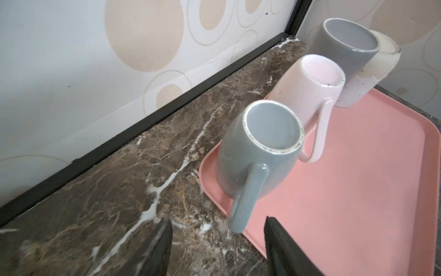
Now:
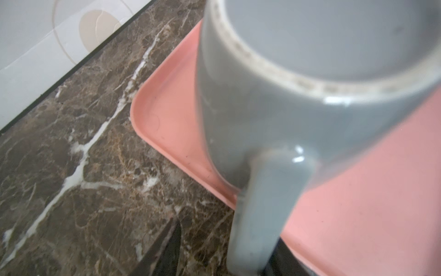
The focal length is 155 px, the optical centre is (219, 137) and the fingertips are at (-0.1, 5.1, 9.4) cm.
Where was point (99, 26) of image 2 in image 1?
[169, 93]
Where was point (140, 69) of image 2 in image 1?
[201, 136]
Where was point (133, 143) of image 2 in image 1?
[194, 194]
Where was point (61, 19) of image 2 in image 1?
[151, 88]
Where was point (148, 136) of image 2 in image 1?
[208, 192]
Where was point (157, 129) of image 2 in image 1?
[213, 187]
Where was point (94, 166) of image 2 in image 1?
[165, 206]
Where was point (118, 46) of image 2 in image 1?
[185, 115]
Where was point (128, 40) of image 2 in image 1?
[193, 112]
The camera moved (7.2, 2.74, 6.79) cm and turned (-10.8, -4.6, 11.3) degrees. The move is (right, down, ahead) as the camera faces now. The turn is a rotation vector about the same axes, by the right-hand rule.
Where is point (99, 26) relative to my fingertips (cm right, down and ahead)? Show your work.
In image 1: (169, 93)
Lens distortion: small
Corrected for the turn = (169, 93) rotated by (10.8, 4.6, -11.3) degrees = (169, 71)
Parallax in x = 169 - 99 = 70 px
Pixels from centre = 169 - 219 = -50 px
Depth = (focal length * move right - pixels from centre * move ahead) / parallax = (155 * 7.2 - (-50) * 6.79) / 70 = (1116 - (-339.5)) / 70 = 1455.5 / 70 = 20.8 cm
Right of the camera ~ -16.1 cm
Down from the camera ~ -14.0 cm
Offset = (right, down, depth) - fingertips = (-16.1, -14.0, 20.8) - (-0.1, 5.1, 9.4) = (-16.0, -19.1, 11.4) cm
Would closing now pinch that exact spot? no
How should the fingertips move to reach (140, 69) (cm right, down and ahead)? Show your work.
In image 1: (201, 136)
Lens distortion: small
Corrected for the turn = (201, 136) rotated by (10.8, 4.6, -11.3) degrees = (211, 109)
Parallax in x = 211 - 140 = 71 px
Pixels from centre = 211 - 219 = -8 px
Depth = (focal length * move right - pixels from centre * move ahead) / parallax = (155 * 7.2 - (-8) * 6.79) / 71 = (1116 - (-54.32)) / 71 = 1170.32 / 71 = 16.5 cm
Right of the camera ~ -8.3 cm
Down from the camera ~ -6.8 cm
Offset = (right, down, depth) - fingertips = (-8.3, -6.8, 16.5) - (-0.1, 5.1, 9.4) = (-8.2, -11.9, 7.1) cm
Would closing now pinch that exact spot? no
